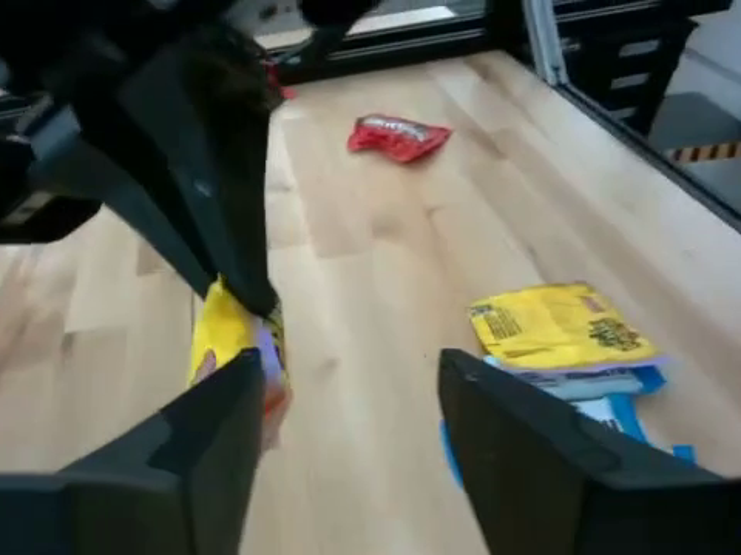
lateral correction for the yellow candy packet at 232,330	3.1 centimetres to the left
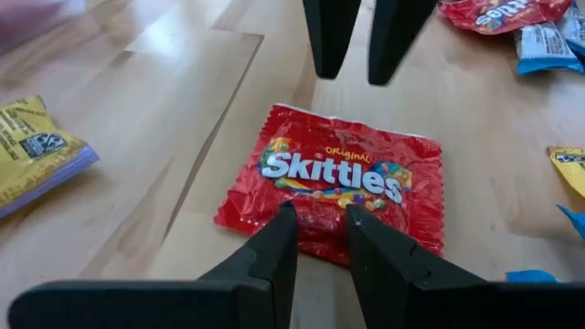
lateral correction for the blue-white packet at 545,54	14.9 centimetres to the right
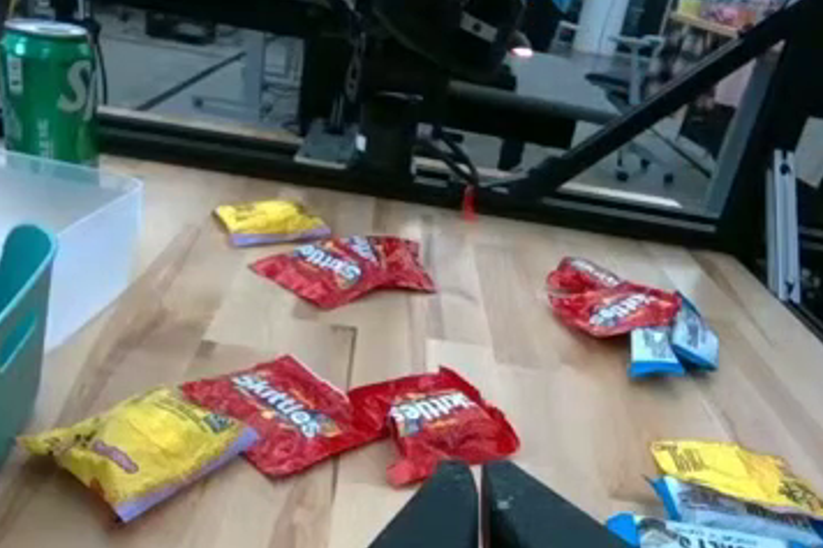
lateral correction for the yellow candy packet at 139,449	12.1 centimetres to the left
